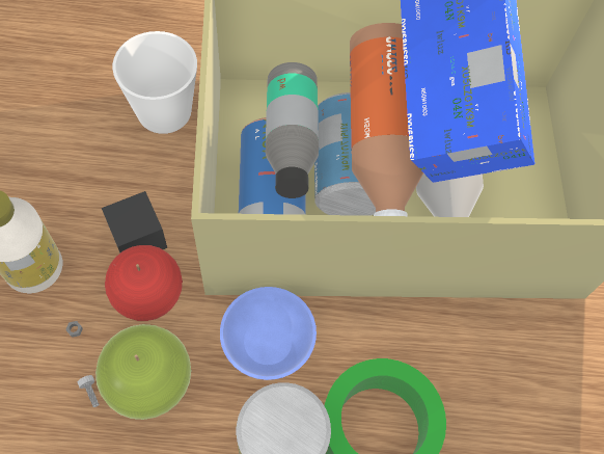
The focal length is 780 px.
Distance from camera to the bolt near 87,385: does it exceed 0.95 meters?
no

Can you tell how far point 33,232 is from the camera?
0.686 meters

the depth at point 320,369?
0.742 meters

The bottle near 292,127 and the can near 282,430: which one is nearer to the camera?
the can

Range to point 510,157?
0.650 meters

What depth does the camera see point 443,186 at?
0.763 meters

